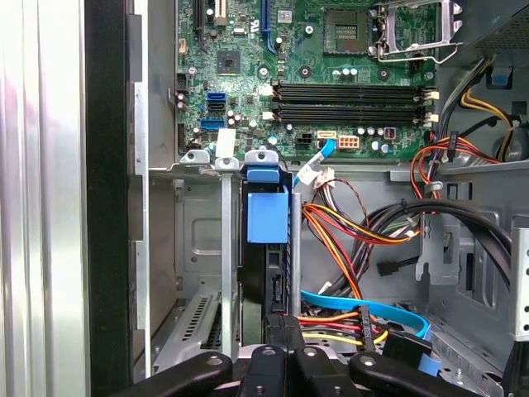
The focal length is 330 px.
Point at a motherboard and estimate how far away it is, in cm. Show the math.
Location: (287, 74)
Edges: (176, 80), (435, 80)
Size in pixels = 435 - 176 = 259 px
True size: about 24.7 cm
Depth = focal length * true size / size in pixels = 330 * 24.7 / 259 = 31.5 cm
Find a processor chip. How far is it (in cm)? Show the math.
Location: (345, 35)
Edges: (324, 31), (368, 31)
Size in pixels = 368 - 324 = 44 px
True size: about 4.2 cm
Depth = focal length * true size / size in pixels = 330 * 4.2 / 44 = 31.5 cm
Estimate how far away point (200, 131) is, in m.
0.306
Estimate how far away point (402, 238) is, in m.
0.269
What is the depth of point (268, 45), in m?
0.295
